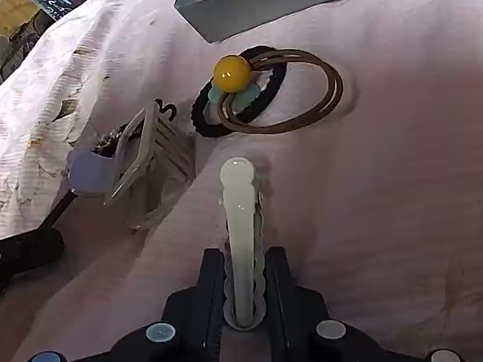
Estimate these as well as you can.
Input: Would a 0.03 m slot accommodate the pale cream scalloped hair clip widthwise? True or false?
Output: true
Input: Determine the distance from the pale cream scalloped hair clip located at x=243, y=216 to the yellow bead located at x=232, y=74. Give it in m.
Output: 0.077 m
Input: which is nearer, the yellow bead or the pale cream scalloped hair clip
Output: the pale cream scalloped hair clip
